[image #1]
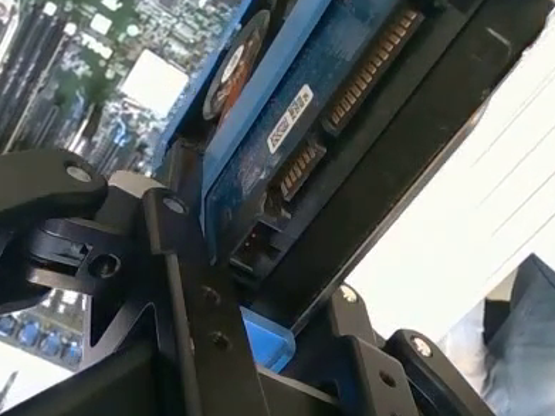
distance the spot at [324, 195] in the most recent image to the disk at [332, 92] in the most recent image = 1.8 cm
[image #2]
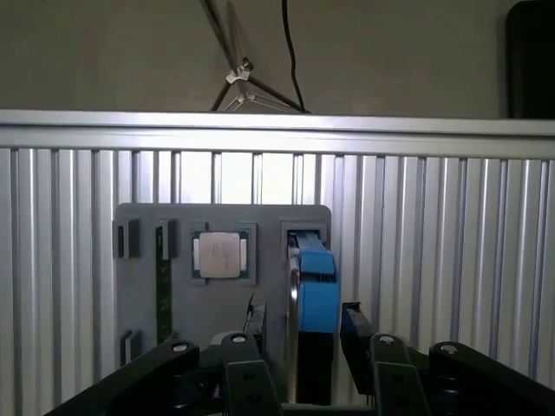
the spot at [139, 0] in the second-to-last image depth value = 44.5 cm
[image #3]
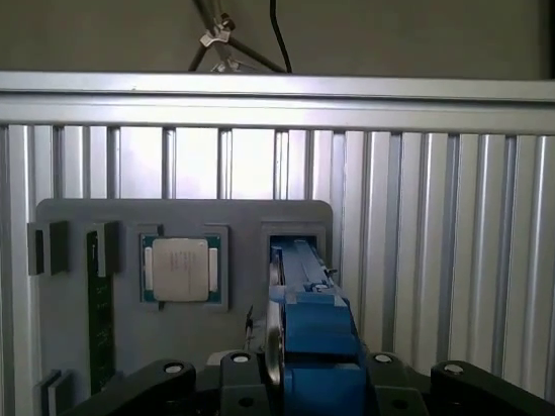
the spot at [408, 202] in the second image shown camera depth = 33.0 cm
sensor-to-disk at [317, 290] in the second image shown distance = 17.4 cm
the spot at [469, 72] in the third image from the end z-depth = 9.4 cm
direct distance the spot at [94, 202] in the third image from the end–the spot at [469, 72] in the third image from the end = 6.7 cm
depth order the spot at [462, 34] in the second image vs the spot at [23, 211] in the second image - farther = the spot at [462, 34] in the second image
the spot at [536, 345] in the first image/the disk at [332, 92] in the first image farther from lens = the spot at [536, 345] in the first image
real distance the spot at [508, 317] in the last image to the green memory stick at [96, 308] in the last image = 28.8 cm
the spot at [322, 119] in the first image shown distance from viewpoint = 10.3 cm
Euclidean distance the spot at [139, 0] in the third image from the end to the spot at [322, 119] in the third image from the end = 39.3 cm
